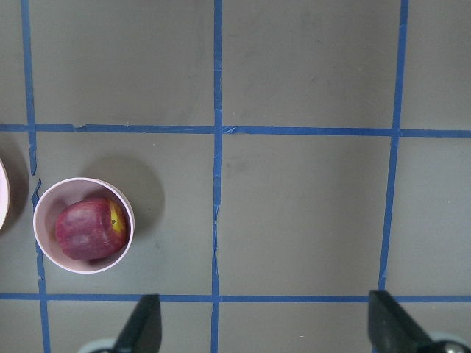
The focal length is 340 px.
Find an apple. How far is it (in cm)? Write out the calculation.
Position in the image: (86, 227)
Opposite edges: (79, 202), (104, 259)
Apparent size = sqrt((104 - 79)^2 + (259 - 202)^2) = 62 px
Real size: about 7.4 cm
Depth = focal length * real size / apparent size = 340 * 7.4 / 62 = 40.6 cm
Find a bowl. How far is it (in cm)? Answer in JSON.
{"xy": [45, 251], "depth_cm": 41.1}
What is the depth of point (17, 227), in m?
0.463
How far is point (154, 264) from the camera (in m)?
0.473
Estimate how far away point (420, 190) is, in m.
0.463
